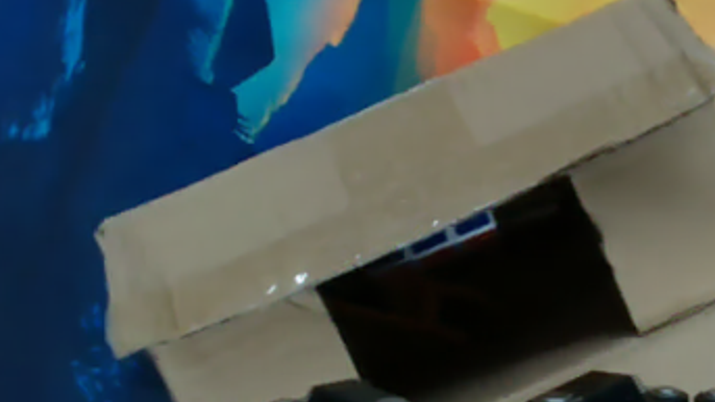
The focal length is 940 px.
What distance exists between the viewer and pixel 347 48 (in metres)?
0.463

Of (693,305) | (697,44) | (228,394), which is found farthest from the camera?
(228,394)

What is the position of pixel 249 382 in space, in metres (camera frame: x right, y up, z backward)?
(-0.036, -0.061, -0.328)

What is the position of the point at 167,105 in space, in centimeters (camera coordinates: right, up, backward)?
(-9.1, 4.7, -47.2)

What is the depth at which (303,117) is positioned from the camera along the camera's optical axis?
465 mm

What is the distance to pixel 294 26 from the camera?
0.466 m

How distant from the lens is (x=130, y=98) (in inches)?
18.63

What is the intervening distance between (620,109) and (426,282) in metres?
0.173

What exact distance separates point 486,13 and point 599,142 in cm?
19.0

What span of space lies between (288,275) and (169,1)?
0.739ft

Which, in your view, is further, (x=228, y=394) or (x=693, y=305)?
(x=228, y=394)

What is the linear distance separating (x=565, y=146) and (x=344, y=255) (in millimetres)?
76

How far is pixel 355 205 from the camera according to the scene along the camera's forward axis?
0.299 m

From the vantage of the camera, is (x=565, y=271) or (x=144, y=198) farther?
(x=144, y=198)

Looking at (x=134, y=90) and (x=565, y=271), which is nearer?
(x=565, y=271)

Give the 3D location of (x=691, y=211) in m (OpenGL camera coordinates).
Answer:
(0.113, -0.004, -0.309)

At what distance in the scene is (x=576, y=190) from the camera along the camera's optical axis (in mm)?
313

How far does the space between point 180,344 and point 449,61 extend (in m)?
0.203

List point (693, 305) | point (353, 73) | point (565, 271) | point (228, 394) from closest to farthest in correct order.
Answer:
point (693, 305), point (228, 394), point (565, 271), point (353, 73)

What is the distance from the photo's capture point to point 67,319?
0.475 meters

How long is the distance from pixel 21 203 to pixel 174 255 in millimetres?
194

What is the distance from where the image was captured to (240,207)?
31.3 centimetres

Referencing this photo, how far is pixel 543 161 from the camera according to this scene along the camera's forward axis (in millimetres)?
285
